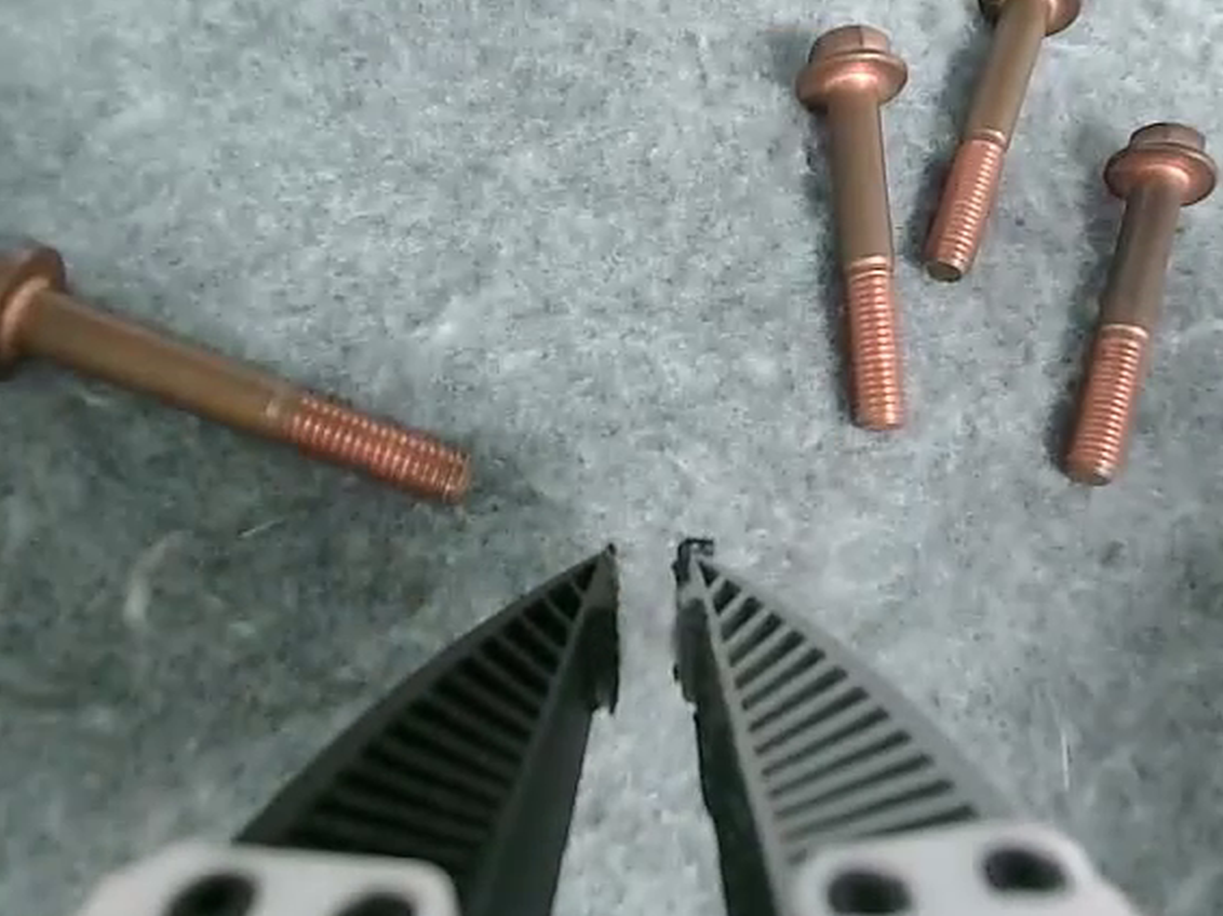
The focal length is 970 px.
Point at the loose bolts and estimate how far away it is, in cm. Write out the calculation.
Location: (861, 208)
Edge pixels: (847, 400), (852, 26)
Span in the image = √((852 − 847)² + (400 − 26)²) = 374 px
Real span ≈ 7.1 cm
Distance from the camera = focal length × real span ÷ span in the image = 970 × 7.1 ÷ 374 = 18.4 cm
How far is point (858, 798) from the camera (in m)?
0.085
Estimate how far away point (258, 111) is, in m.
0.159
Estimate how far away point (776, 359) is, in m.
0.171
